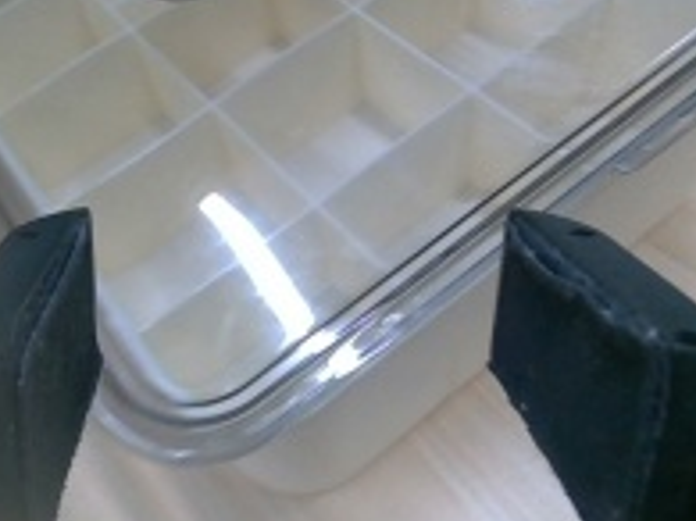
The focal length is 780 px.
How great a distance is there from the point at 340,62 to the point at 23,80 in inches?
5.50

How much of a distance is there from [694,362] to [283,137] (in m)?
0.233

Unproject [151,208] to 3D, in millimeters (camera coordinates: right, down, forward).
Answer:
(-70, -18, 267)

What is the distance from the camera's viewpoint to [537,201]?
0.187 m

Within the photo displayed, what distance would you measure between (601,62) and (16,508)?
0.864ft

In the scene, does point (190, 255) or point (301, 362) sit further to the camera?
point (190, 255)

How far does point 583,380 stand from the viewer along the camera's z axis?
3.35 inches

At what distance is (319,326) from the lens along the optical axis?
17.3cm

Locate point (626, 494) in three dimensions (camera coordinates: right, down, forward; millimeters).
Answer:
(26, 22, 79)

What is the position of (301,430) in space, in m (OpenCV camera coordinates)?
(-0.011, 0.037, 0.175)

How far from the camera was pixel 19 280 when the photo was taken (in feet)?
0.259

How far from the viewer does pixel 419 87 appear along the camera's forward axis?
273 mm

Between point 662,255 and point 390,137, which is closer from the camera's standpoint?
point 662,255

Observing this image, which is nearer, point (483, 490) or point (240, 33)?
point (483, 490)

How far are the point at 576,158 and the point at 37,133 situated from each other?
196 mm

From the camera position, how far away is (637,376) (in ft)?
0.251

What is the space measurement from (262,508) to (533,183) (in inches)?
4.88

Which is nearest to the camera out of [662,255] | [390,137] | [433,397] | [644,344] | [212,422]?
[644,344]

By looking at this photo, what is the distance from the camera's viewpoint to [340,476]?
8.87 inches

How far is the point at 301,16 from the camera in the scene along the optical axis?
0.308 meters

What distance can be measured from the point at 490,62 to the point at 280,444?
0.638ft

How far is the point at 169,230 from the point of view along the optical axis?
279mm

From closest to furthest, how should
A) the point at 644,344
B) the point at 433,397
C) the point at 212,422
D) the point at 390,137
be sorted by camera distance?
the point at 644,344 < the point at 212,422 < the point at 433,397 < the point at 390,137
